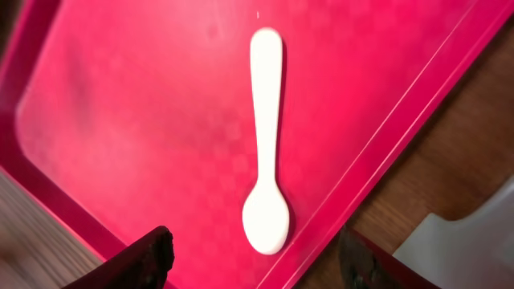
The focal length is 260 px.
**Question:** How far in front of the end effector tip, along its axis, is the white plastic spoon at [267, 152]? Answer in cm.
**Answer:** 9.2 centimetres

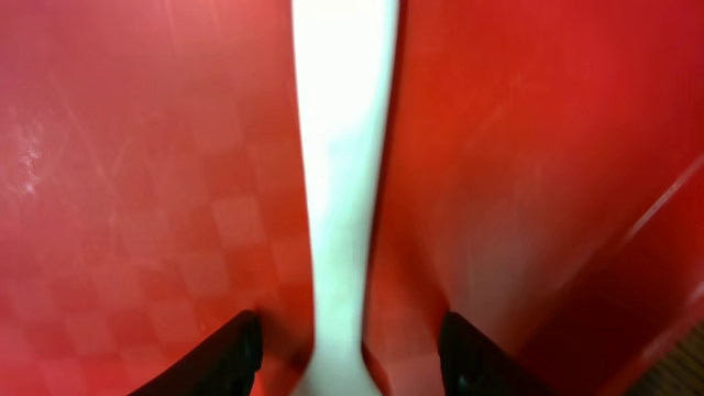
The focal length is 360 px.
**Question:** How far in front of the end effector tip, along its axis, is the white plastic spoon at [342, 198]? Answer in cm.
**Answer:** 0.6 centimetres

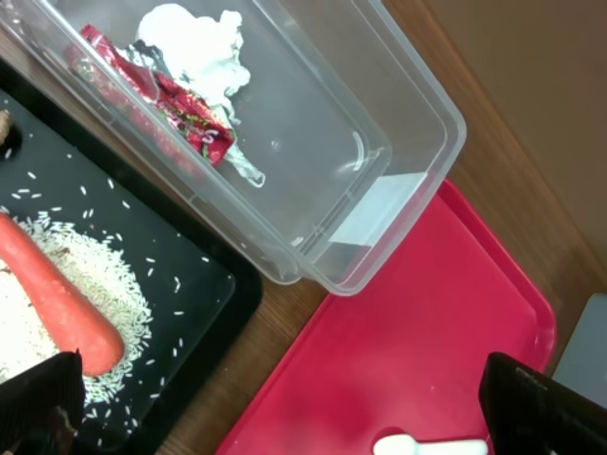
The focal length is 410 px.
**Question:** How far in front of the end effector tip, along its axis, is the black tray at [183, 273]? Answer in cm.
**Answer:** 21.3 centimetres

